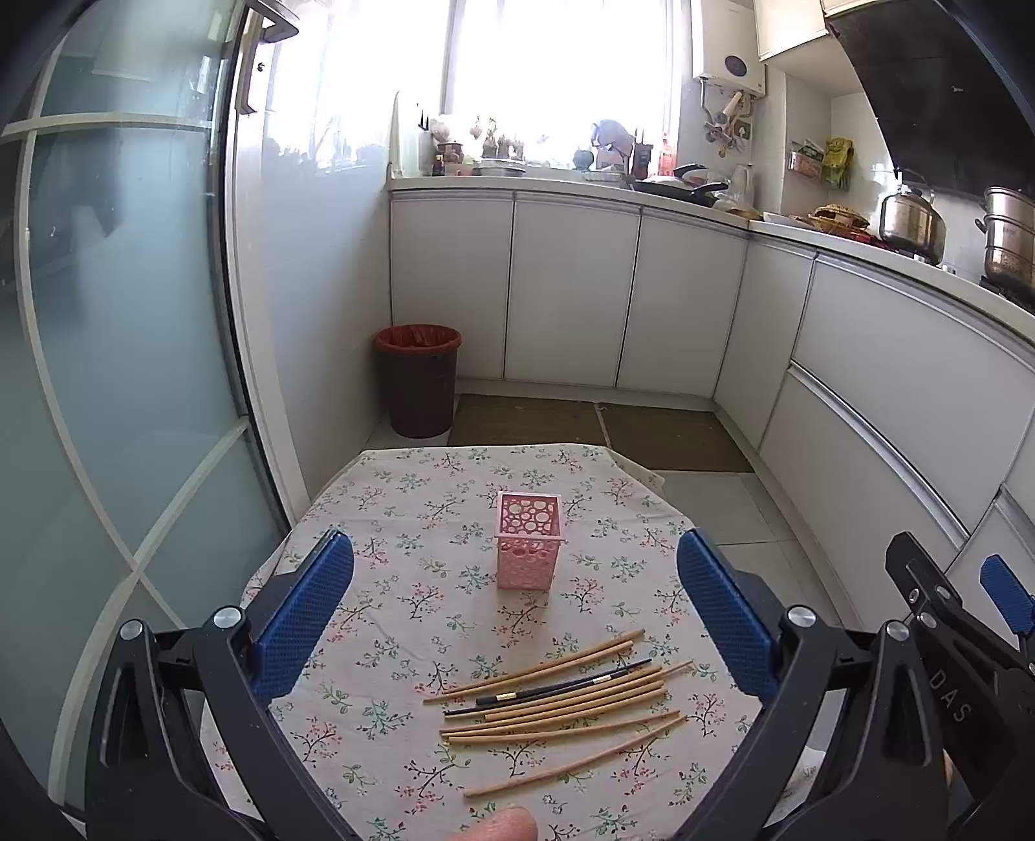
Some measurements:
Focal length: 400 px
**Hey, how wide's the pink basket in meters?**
0.070 meters

